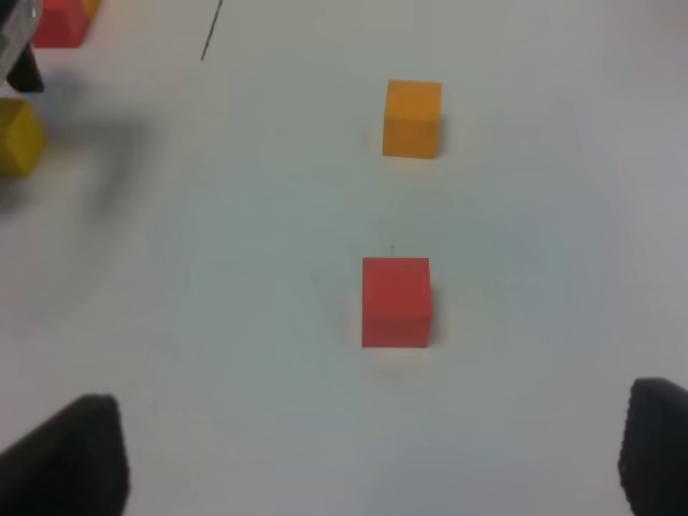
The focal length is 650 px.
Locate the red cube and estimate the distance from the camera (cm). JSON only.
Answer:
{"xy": [397, 302], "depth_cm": 37.1}

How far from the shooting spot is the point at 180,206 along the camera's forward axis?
468mm

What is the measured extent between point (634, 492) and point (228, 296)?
0.331 meters

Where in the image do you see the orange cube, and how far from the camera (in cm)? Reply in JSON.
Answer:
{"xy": [414, 119], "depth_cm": 47.5}

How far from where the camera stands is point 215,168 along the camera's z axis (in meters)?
0.493

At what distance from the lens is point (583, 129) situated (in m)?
0.532

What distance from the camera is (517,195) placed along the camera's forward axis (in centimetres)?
48.4

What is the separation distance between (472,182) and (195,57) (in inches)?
10.59

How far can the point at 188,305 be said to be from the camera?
1.363 ft

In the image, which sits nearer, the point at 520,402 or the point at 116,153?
the point at 520,402

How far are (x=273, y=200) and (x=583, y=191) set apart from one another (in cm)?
22.8

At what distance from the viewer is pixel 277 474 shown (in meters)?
0.350

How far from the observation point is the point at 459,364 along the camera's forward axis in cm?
39.5

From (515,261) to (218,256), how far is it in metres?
0.201

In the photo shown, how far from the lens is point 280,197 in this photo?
47.6 cm

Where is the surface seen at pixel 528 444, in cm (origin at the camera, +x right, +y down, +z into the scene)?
(10.1, 10.3, 36.5)

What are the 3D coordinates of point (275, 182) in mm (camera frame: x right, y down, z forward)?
(-52, -57, 486)

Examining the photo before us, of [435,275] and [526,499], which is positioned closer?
[526,499]
